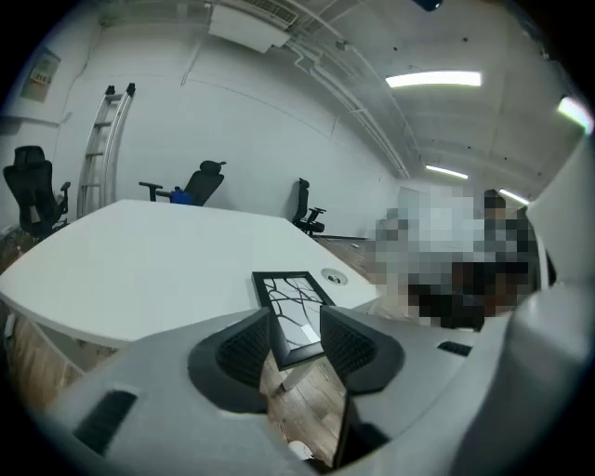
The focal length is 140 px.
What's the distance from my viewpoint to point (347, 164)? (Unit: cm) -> about 302.3 centimeters
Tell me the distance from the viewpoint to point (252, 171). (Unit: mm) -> about 2064 millimeters
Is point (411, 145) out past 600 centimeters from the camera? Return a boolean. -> false
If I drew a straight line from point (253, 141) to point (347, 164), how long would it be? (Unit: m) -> about 2.212 meters
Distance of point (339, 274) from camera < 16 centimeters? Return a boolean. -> false
